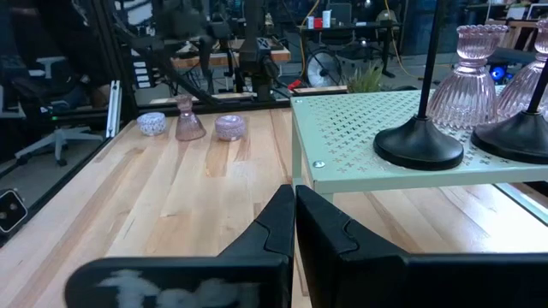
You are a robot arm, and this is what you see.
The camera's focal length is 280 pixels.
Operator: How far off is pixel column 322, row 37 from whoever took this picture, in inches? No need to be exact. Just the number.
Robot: 142
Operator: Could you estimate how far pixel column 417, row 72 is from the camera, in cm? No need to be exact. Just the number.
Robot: 407
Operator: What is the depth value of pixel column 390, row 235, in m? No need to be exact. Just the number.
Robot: 0.33
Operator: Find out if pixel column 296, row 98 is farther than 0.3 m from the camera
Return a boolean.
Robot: True
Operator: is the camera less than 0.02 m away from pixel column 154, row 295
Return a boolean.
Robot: False
